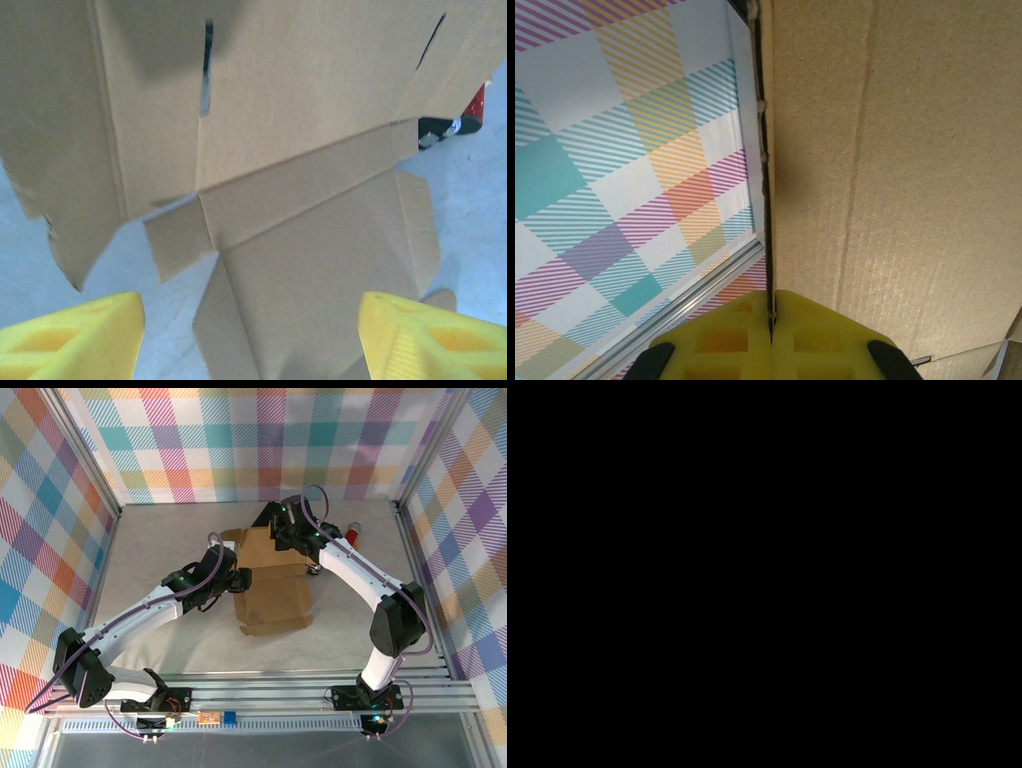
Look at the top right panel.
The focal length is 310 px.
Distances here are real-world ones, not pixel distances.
**Any idea how far point x=743, y=126 is from point x=668, y=306?**
Roughly 47 cm

**Tell me how far into the scene point x=585, y=71 sits, measured from the camera.**
Roughly 34 cm

**I'd like the distance from the camera to point x=743, y=126.**
Roughly 53 cm

**Find out if point x=602, y=176 is farther than 20 cm from the camera
Answer yes or no.**
Yes

